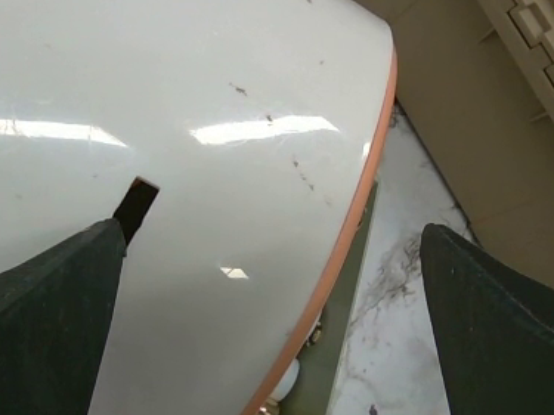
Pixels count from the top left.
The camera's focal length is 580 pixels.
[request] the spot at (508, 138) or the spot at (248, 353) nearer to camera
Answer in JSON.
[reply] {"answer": "spot at (248, 353)"}
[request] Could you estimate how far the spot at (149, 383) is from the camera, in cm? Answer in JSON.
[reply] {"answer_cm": 16.9}
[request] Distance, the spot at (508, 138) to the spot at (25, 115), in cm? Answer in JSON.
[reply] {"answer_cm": 41.6}
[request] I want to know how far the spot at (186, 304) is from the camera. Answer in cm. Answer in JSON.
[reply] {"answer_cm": 16.3}
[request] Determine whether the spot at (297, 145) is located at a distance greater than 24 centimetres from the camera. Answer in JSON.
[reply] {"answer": false}
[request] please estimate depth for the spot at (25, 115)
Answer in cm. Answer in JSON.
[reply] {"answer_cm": 14.6}
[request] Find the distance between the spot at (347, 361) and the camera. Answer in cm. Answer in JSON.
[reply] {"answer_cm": 45.4}
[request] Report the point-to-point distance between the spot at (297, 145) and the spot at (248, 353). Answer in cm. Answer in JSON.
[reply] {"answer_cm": 6.2}
